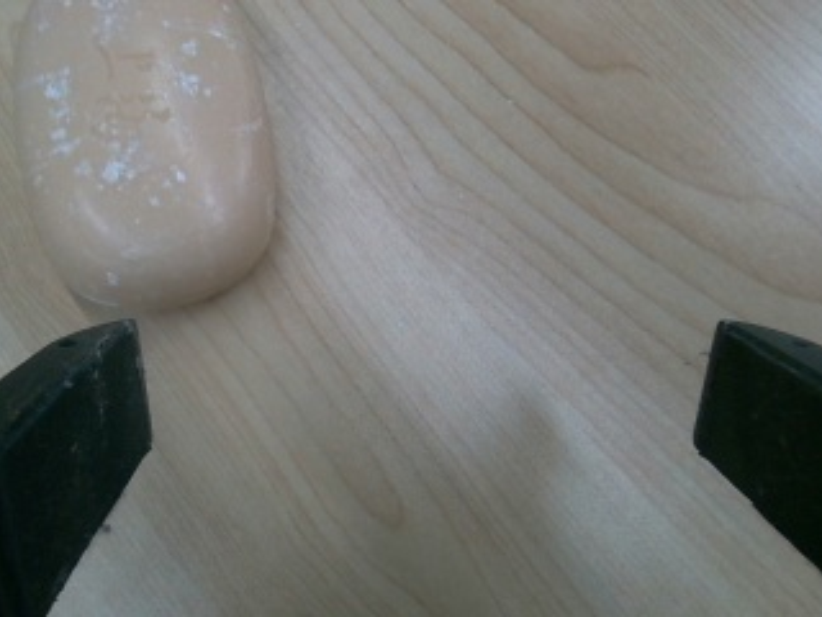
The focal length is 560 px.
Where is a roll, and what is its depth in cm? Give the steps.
Position in the image: (145, 147)
Edge pixels: (22, 160), (274, 149)
Apparent span = sqrt((274 - 22)**2 + (160 - 149)**2) = 252 px
Real span ~ 5.5 cm
Depth = focal length * real span / apparent span = 560 * 5.5 / 252 = 12.2 cm
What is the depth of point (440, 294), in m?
0.141
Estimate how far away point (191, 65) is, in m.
0.125
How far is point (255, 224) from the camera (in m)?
0.126
